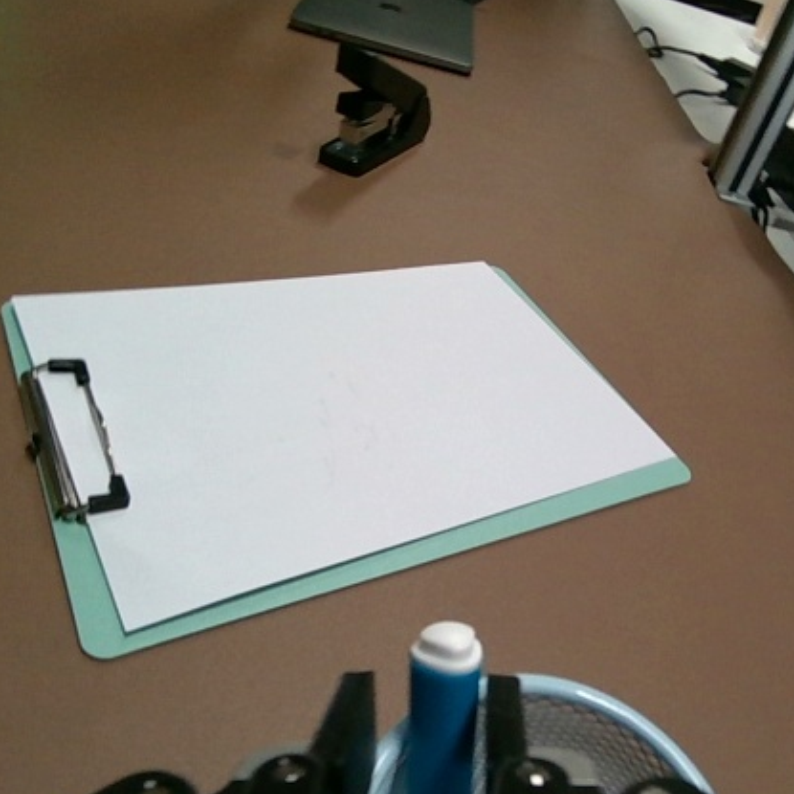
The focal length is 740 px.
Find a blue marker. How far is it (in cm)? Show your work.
Pixel: (444, 682)
Opposite edges: (408, 763), (471, 765)
Span in the image = √((471 − 408)² + (765 − 763)²) = 63 px
Physical span ≈ 1.3 cm
Distance = focal length × physical span / span in the image = 740 × 1.3 / 63 = 15.3 cm
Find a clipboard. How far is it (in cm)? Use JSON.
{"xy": [104, 638], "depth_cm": 26.2}
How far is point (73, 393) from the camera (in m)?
0.336
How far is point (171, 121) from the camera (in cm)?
57.5
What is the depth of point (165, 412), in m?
0.347
